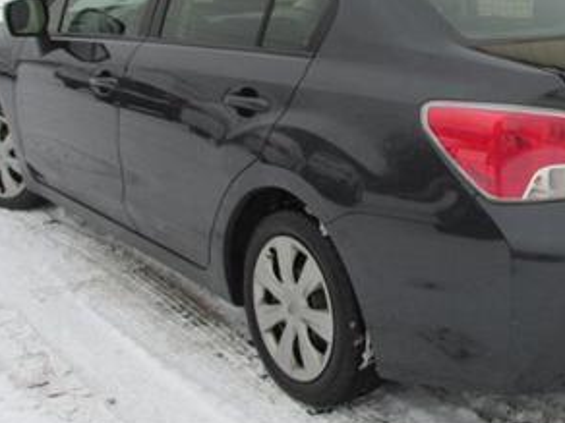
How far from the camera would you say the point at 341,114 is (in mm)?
2993

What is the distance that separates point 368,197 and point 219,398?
958mm

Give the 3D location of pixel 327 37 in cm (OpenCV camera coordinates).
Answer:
(14, -53, 317)

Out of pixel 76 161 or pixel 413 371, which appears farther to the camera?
pixel 76 161

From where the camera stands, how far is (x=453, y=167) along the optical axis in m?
2.67

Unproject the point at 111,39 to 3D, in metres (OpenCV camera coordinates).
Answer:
(-0.68, -0.69, 4.26)

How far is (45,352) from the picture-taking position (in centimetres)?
382

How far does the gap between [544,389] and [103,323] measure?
1.91 m

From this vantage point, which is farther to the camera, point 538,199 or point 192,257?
point 192,257

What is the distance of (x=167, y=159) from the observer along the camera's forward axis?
379 cm

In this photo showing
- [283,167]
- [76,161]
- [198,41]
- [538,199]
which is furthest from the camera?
[76,161]

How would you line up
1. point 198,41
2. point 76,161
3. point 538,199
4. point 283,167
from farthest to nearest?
point 76,161, point 198,41, point 283,167, point 538,199

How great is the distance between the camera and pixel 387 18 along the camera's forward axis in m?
3.02

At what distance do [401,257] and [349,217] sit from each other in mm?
210

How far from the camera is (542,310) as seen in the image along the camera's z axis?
2595mm

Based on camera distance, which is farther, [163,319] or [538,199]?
[163,319]

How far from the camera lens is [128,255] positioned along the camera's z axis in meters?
4.78

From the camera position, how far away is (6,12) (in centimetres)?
480

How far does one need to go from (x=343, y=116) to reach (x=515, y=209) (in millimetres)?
628

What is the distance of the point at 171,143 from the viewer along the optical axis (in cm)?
375

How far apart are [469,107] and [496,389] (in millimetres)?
747

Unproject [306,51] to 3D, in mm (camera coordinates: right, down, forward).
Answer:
(73, -497, 3236)

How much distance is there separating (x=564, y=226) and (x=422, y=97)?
0.52m
